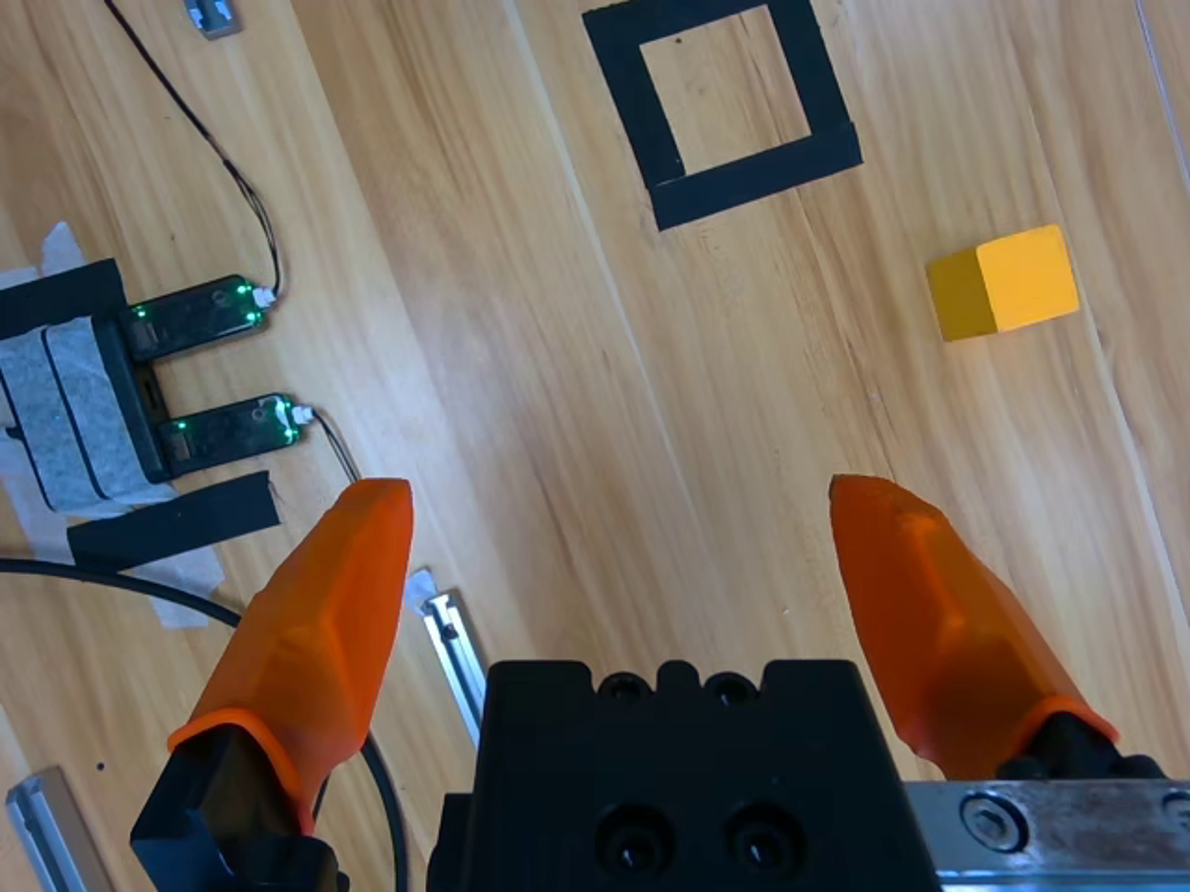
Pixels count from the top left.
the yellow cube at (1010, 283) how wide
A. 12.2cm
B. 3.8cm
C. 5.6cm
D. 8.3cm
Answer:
B
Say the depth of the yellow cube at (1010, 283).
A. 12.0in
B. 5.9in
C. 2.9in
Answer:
A
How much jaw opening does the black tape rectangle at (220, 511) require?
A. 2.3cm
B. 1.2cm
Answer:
A
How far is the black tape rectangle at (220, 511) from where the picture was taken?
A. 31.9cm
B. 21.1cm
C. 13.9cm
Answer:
A
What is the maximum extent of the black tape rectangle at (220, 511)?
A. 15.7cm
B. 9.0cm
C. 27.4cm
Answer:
B
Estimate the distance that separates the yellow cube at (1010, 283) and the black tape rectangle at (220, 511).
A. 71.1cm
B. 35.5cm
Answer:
B
